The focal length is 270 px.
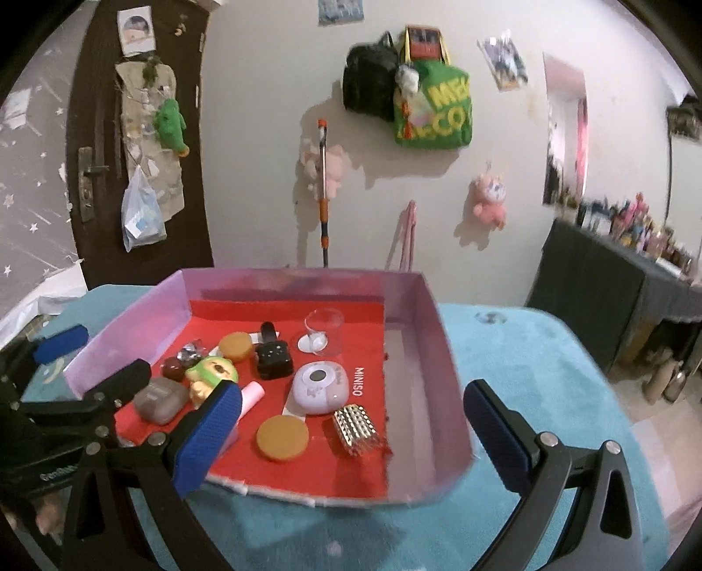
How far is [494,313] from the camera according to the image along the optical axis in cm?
34.0

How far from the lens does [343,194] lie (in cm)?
115.6

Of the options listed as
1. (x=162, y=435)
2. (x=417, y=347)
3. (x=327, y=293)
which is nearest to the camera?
(x=162, y=435)

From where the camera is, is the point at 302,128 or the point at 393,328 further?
the point at 302,128

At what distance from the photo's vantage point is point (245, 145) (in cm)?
106.1

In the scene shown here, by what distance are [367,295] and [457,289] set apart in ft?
3.791

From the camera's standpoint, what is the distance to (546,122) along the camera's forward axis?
820 millimetres

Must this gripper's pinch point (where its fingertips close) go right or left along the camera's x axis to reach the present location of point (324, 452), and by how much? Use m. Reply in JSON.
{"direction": "left", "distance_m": 0.021}

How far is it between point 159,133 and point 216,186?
1.570 feet

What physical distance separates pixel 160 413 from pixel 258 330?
158mm

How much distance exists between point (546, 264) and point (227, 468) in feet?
4.976

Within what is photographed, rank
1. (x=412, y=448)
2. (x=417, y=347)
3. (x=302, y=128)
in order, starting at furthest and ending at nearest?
1. (x=302, y=128)
2. (x=417, y=347)
3. (x=412, y=448)

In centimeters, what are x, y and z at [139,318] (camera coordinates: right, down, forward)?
(-24.1, 1.6, 23.6)

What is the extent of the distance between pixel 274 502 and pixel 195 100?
157.1cm

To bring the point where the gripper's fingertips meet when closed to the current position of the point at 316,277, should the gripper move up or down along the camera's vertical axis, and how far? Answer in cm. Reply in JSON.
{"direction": "up", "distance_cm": 6.7}

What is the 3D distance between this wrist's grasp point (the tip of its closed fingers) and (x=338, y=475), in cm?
8.4

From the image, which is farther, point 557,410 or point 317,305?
point 317,305

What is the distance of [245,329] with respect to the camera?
306mm

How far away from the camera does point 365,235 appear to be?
48.95 inches

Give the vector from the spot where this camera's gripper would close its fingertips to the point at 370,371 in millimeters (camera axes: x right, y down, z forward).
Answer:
(17, 26, 117)

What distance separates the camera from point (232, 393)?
0.098 m

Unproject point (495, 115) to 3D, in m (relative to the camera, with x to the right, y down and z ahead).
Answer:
(0.653, -0.860, 0.869)

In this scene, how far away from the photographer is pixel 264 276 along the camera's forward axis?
304mm

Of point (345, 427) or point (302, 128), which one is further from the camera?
point (302, 128)

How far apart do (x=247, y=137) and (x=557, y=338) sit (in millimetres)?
1379

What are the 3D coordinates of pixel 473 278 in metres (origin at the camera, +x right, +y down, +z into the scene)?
(0.628, -0.135, 1.287)

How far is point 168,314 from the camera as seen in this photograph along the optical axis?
28.5 centimetres
